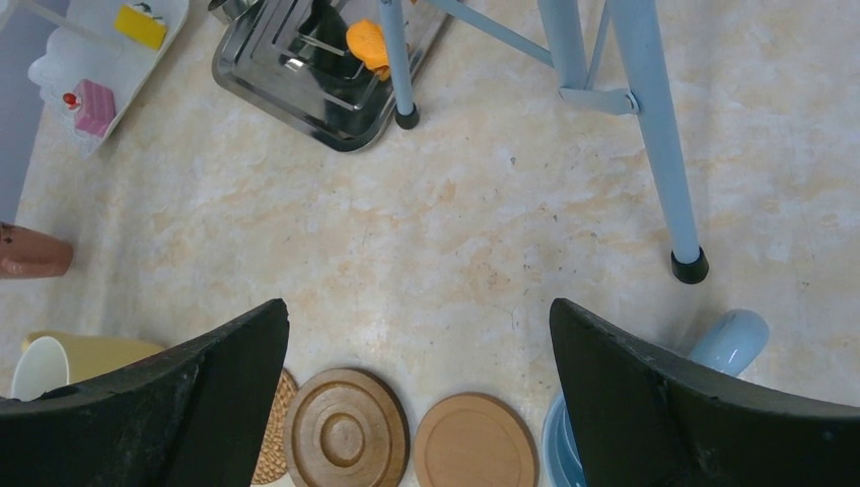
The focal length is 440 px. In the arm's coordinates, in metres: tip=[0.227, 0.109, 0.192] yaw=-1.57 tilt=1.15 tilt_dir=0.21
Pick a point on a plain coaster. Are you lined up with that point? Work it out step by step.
Plain coaster: at (475, 446)
Where the gripper would land if lowered straight down: (528, 331)
Error right in the image: about -0.041 m
Error up in the image: about -0.080 m
Image right, in the arm's axes = (cos(yaw), sin(yaw)) = (cos(-1.57), sin(-1.57)) = (0.001, -1.000)
Image up, in the arm's axes = (-sin(yaw), cos(yaw)) = (1.000, 0.001)
Move = error right * image right + error up * image up = -0.041 * (0.001, -1.000) + (-0.080) * (1.000, 0.001) = (-0.080, 0.041) m
Goal = tip + move = (0.227, 0.109) + (-0.080, 0.041) = (0.147, 0.150) m
Length of the move = sqrt((-0.080)^2 + 0.041^2) = 0.090 m
Lined up (within 0.02 m)? 0.090 >= 0.02, so no
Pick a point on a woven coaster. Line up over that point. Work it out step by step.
Woven coaster: at (276, 441)
Where the gripper would land if lowered straight down: (528, 331)
Error right in the image: about -0.222 m
Error up in the image: about -0.092 m
Image right, in the arm's axes = (cos(yaw), sin(yaw)) = (cos(-1.57), sin(-1.57)) = (0.001, -1.000)
Image up, in the arm's axes = (-sin(yaw), cos(yaw)) = (1.000, 0.001)
Move = error right * image right + error up * image up = -0.222 * (0.001, -1.000) + (-0.092) * (1.000, 0.001) = (-0.092, 0.222) m
Goal = tip + move = (0.227, 0.109) + (-0.092, 0.222) = (0.135, 0.331) m
Length of the move = sqrt((-0.092)^2 + 0.222^2) = 0.240 m
Lined up to begin with (within 0.02 m)? 0.240 >= 0.02, so no
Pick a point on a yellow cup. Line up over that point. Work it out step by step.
Yellow cup: at (61, 360)
Where the gripper would land if lowered straight down: (528, 331)
Error right in the image: about -0.384 m
Error up in the image: about -0.026 m
Image right, in the arm's axes = (cos(yaw), sin(yaw)) = (cos(-1.57), sin(-1.57)) = (0.001, -1.000)
Image up, in the arm's axes = (-sin(yaw), cos(yaw)) = (1.000, 0.001)
Move = error right * image right + error up * image up = -0.384 * (0.001, -1.000) + (-0.026) * (1.000, 0.001) = (-0.026, 0.384) m
Goal = tip + move = (0.227, 0.109) + (-0.026, 0.384) = (0.201, 0.493) m
Length of the move = sqrt((-0.026)^2 + 0.384^2) = 0.385 m
Lined up to begin with (within 0.02 m)? 0.385 >= 0.02, so no
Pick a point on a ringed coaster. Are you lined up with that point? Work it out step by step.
Ringed coaster: at (345, 436)
Where the gripper would land if lowered straight down: (528, 331)
Error right in the image: about -0.150 m
Error up in the image: about -0.082 m
Image right, in the arm's axes = (cos(yaw), sin(yaw)) = (cos(-1.57), sin(-1.57)) = (0.001, -1.000)
Image up, in the arm's axes = (-sin(yaw), cos(yaw)) = (1.000, 0.001)
Move = error right * image right + error up * image up = -0.150 * (0.001, -1.000) + (-0.082) * (1.000, 0.001) = (-0.082, 0.150) m
Goal = tip + move = (0.227, 0.109) + (-0.082, 0.150) = (0.145, 0.259) m
Length of the move = sqrt((-0.082)^2 + 0.150^2) = 0.171 m
Lined up (within 0.02 m)? 0.171 >= 0.02, so no
